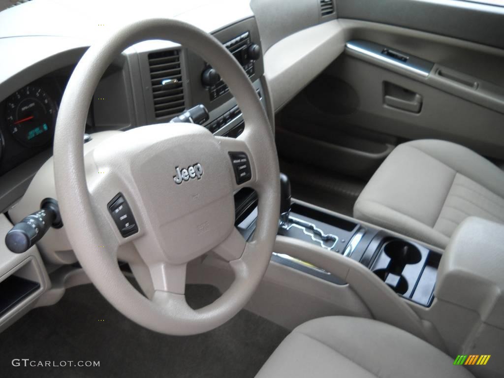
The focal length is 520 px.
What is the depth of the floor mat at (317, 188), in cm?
230.7
